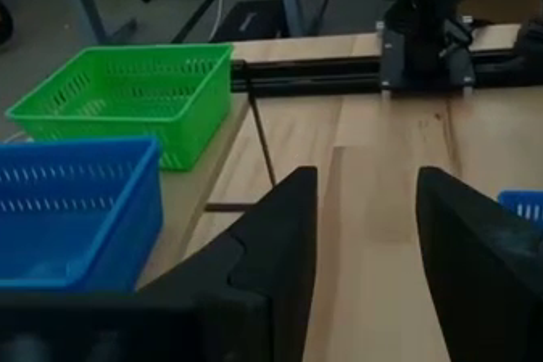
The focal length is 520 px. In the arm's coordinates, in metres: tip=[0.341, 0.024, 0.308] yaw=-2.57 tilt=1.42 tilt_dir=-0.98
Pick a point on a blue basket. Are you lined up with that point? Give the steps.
Blue basket: pixel (28, 218)
Where the gripper would land if it went straight down: below the image
Gap right in the image ≈ -0.237 m
Gap up in the image ≈ 0.187 m
Image right, in the arm's axes = (cos(yaw), sin(yaw)) = (cos(-2.57), sin(-2.57)) = (-0.841, -0.541)
Image up, in the arm's axes = (-sin(yaw), cos(yaw)) = (0.541, -0.841)
Move = gap right × image right + gap up × image up = -0.237 × (-0.841, -0.541) + 0.187 × (0.541, -0.841) = (0.300, -0.029) m
Target = tip + move = (0.341, 0.024) + (0.300, -0.029) = (0.641, -0.005) m
Length of the move = √(0.300² + (-0.029)²) = 0.301 m
Lined up (within 0.02 m)? 0.301 ≥ 0.02, so no
